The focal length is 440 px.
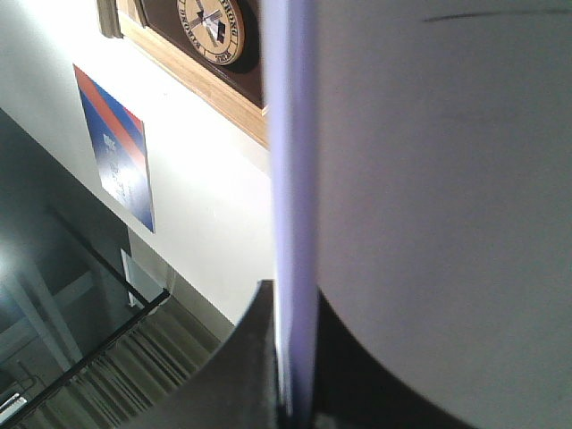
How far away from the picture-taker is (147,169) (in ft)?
4.397

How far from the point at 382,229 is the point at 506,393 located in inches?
7.69

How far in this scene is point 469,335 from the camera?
1.254 ft

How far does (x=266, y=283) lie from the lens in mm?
112

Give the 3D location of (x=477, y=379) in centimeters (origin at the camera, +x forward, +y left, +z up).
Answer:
(39.9, -17.3, -16.2)

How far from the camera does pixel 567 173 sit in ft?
0.926

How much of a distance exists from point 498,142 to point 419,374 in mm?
229

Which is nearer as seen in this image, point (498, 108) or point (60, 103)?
point (498, 108)

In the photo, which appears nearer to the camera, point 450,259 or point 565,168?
point 565,168

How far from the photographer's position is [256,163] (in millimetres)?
958

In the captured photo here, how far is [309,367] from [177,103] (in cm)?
101.6

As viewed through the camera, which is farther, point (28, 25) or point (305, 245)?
point (28, 25)

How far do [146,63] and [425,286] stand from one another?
0.877m

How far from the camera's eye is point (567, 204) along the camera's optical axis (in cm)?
29.1

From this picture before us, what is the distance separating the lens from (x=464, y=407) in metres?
0.412

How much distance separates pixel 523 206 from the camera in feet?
1.008

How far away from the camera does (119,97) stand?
1.204 metres

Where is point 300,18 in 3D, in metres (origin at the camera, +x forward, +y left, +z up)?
(0.071, -0.003, 0.029)

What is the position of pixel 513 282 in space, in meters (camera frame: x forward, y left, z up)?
(0.340, -0.175, -0.064)

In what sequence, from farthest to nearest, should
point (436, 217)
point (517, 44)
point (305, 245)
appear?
point (436, 217), point (517, 44), point (305, 245)

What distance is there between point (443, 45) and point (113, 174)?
145.4 centimetres

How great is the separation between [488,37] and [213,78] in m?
0.698

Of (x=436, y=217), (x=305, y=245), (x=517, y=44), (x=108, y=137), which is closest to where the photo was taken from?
(x=305, y=245)
